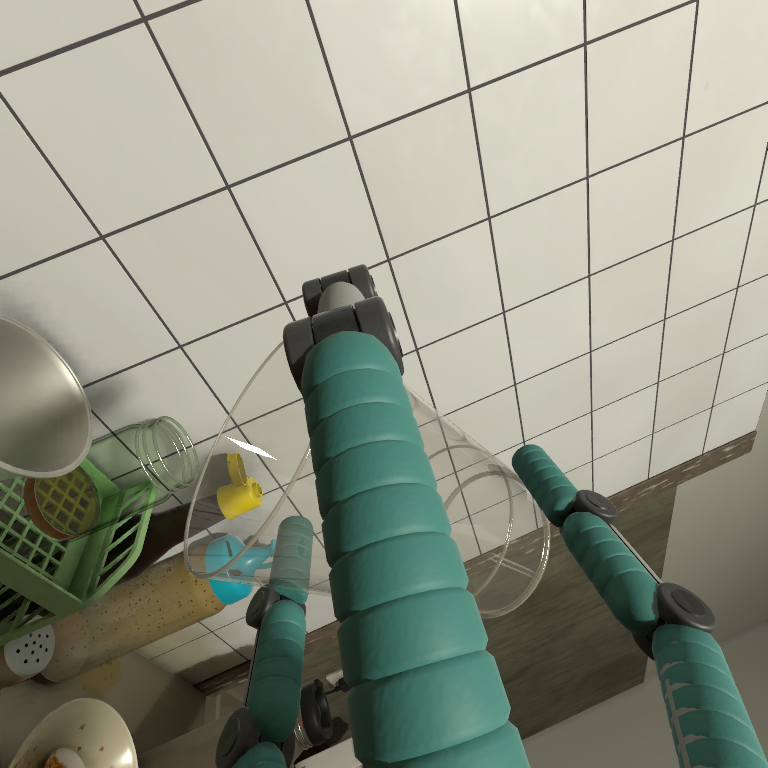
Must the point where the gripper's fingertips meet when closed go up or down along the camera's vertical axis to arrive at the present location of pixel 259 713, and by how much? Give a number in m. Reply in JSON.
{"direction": "down", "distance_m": 0.070}

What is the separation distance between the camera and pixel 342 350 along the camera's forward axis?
2.40 inches

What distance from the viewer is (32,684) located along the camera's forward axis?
454 millimetres

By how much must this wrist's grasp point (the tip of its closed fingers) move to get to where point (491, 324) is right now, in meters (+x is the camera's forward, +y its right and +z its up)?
(0.303, 0.119, 0.092)

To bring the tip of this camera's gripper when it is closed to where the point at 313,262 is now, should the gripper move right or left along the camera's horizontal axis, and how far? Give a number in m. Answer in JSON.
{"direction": "left", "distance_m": 0.070}

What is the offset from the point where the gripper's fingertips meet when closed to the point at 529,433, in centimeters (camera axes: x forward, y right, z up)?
(41.7, 20.2, -4.6)

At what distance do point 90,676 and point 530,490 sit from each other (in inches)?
25.24

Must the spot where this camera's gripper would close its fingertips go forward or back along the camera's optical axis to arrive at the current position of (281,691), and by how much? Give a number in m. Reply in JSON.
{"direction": "back", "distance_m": 0.050}

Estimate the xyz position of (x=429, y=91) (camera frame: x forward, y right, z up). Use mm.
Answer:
(342, 37, 239)

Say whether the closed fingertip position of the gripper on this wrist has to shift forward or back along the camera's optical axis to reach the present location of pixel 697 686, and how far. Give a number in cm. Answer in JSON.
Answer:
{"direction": "back", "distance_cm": 7.9}

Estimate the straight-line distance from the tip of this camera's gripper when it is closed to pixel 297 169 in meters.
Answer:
0.276

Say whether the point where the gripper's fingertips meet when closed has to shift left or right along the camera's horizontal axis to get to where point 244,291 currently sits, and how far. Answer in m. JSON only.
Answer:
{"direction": "left", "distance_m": 0.133}

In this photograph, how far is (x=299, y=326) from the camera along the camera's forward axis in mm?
69

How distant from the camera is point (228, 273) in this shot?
0.374m

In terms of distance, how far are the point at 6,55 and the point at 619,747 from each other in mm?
2515

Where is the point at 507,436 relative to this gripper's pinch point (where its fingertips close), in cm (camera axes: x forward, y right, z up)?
(40.8, 16.8, -4.9)

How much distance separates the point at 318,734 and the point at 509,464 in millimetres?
404

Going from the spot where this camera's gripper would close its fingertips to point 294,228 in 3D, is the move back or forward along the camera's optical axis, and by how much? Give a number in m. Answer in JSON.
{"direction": "forward", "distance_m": 0.195}

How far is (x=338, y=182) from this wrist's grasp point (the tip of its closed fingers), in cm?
27.4

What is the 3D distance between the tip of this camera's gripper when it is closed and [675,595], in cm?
10.3
